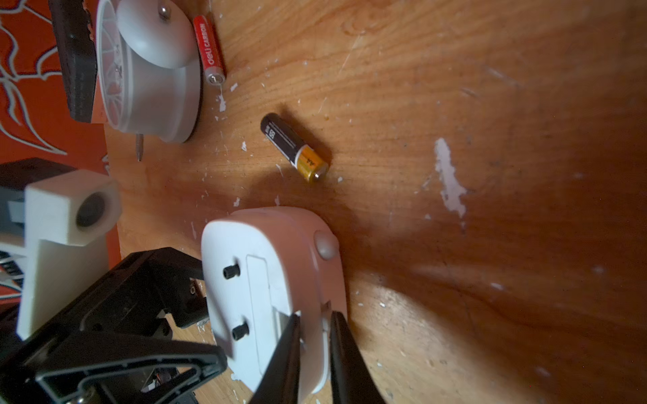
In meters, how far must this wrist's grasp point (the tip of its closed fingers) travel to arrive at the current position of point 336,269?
0.027

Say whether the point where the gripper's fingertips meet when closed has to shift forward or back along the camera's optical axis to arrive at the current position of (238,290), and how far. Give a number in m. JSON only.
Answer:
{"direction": "forward", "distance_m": 0.028}

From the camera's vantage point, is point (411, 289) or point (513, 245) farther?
point (411, 289)

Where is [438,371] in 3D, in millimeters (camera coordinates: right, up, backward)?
(52, -69, -97)

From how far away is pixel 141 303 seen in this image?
165 mm

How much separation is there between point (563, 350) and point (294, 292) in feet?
0.300

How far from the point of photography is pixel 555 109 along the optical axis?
6.6 centimetres

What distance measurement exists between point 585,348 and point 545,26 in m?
0.089

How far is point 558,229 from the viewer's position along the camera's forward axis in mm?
69

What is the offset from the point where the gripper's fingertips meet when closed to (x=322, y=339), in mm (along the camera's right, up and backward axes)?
(2, -11, -11)

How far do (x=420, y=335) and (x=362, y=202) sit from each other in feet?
0.198

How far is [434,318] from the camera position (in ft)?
0.313

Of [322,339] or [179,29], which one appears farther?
[179,29]

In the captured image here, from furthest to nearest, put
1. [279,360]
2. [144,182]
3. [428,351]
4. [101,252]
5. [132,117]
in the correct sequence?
1. [144,182]
2. [132,117]
3. [101,252]
4. [428,351]
5. [279,360]

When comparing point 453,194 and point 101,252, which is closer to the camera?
point 453,194

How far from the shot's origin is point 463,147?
8.2 cm

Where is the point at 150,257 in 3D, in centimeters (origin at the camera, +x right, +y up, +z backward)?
(-13.3, -4.5, -18.1)

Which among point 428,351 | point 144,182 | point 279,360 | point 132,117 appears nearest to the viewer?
point 279,360

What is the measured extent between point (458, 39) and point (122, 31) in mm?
207

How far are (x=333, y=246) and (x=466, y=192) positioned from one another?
0.060 meters

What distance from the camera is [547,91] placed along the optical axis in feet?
0.220

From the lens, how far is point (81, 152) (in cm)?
55.4

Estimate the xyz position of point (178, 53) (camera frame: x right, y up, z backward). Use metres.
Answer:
(-0.105, 0.102, -0.172)

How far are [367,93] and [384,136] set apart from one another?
0.020 m

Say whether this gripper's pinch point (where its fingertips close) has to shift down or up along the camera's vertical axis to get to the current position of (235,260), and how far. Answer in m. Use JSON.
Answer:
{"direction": "up", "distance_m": 0.019}

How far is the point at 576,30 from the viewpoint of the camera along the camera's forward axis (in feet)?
0.204

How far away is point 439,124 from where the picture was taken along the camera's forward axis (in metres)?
0.086
